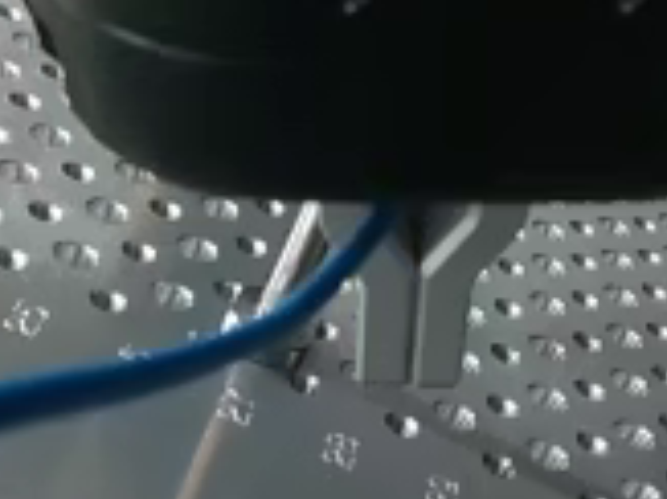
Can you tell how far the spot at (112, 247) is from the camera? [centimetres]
24.6 cm
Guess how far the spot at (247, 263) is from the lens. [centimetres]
26.0 cm
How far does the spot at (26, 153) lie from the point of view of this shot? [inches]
10.3 in
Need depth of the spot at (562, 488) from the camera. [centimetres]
23.6 cm
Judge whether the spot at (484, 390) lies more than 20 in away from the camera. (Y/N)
N
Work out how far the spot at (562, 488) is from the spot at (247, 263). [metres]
0.079 m
